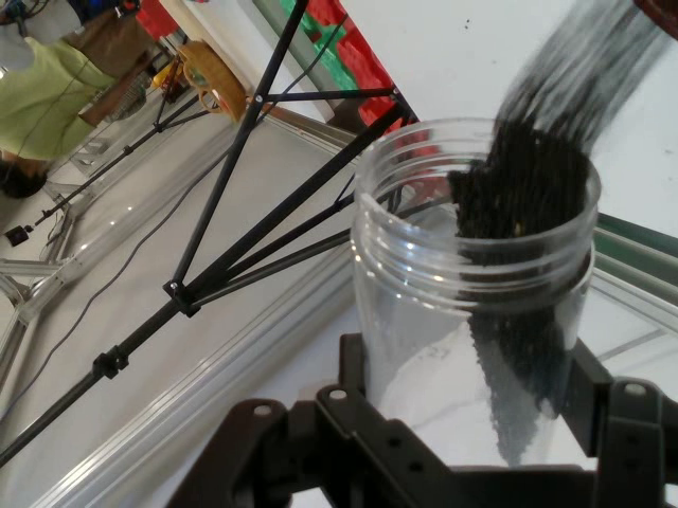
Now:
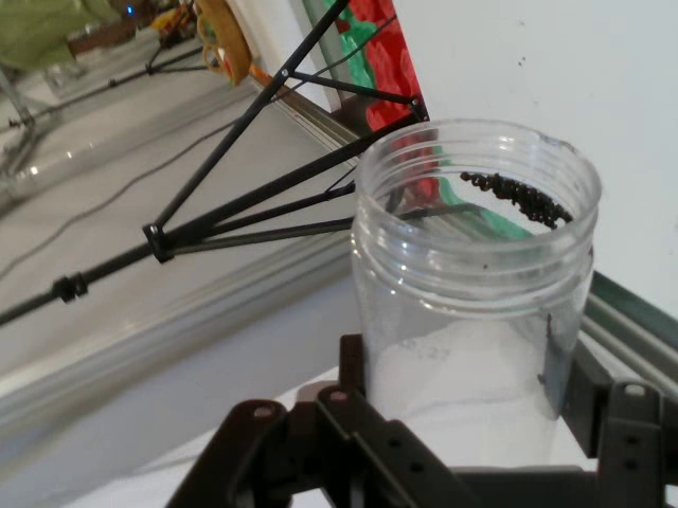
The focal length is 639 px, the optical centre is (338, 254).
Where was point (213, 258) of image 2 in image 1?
[252, 294]
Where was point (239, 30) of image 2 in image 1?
[226, 66]
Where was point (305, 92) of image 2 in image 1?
[300, 110]
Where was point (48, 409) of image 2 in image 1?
[126, 481]
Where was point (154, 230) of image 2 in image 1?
[174, 286]
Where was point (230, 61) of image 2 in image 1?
[224, 99]
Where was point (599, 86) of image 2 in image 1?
[544, 29]
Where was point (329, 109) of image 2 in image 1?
[324, 120]
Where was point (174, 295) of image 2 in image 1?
[223, 340]
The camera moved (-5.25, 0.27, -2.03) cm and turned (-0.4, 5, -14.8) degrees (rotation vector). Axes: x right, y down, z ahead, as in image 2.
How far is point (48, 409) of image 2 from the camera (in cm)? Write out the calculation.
Same point in image 1: (126, 481)
Lens distortion: small
With the camera's turn undone = (126, 481) rotated by (0.4, -5, 14.8) degrees = (10, 413)
Parallax in x = 10 − 48 = -38 px
Pixels from centre = 10 − 338 = -328 px
Depth = (focal length × move right − pixels from centre × move ahead) ÷ parallax = (639 × (-5.25) − (-328) × (-2.03)) ÷ (-38) = (-3354.75 − 665.84) ÷ (-38) = -4020.59 ÷ (-38) = 105.8 cm
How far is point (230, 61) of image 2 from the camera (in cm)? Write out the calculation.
Same point in image 1: (224, 99)
Lens distortion: small
With the camera's turn undone = (224, 99) rotated by (0.4, -5, 14.8) degrees = (211, 60)
Parallax in x = 211 − 230 = -19 px
Pixels from centre = 211 − 338 = -127 px
Depth = (focal length × move right − pixels from centre × move ahead) ÷ parallax = (639 × (-5.25) − (-127) × (-2.03)) ÷ (-19) = (-3354.75 − 257.81) ÷ (-19) = -3612.56 ÷ (-19) = 190.1 cm
